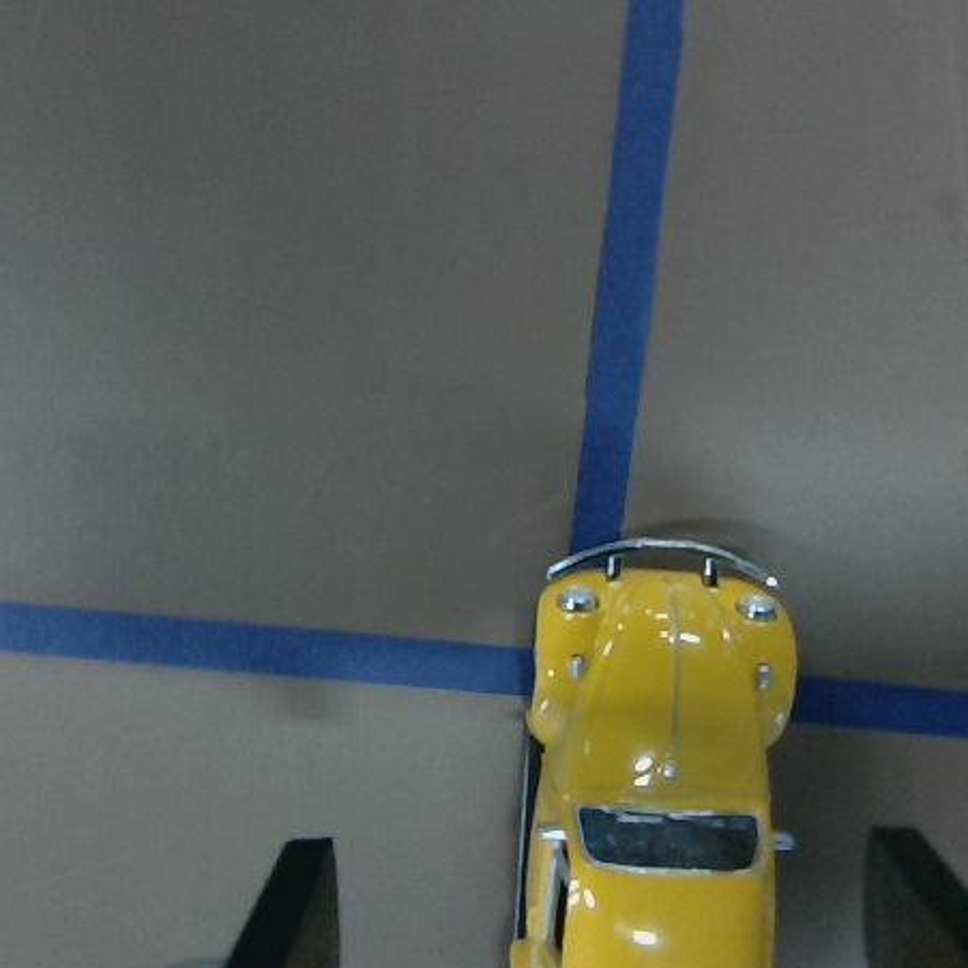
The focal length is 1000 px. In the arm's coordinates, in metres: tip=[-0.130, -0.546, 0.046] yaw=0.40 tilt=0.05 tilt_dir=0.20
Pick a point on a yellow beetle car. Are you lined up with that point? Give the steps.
Yellow beetle car: at (666, 649)
Going straight down, the gripper lands at: (593, 875)
Gap right in the picture ~ 0.013 m
Gap up in the picture ~ 0.034 m
Picture right, in the arm's axes = (cos(yaw), sin(yaw)) = (cos(0.40), sin(0.40)) = (0.921, 0.389)
Picture up, in the arm's axes = (-sin(yaw), cos(yaw)) = (-0.389, 0.921)
Move = gap right * picture right + gap up * picture up = 0.013 * (0.921, 0.389) + 0.034 * (-0.389, 0.921) = (-0.001, 0.036) m
Target = tip + move = (-0.130, -0.546) + (-0.001, 0.036) = (-0.131, -0.510) m
Distance to move = sqrt((-0.001)**2 + 0.036**2) = 0.036 m
Lined up (within 0.02 m)? 0.036 >= 0.02, so no
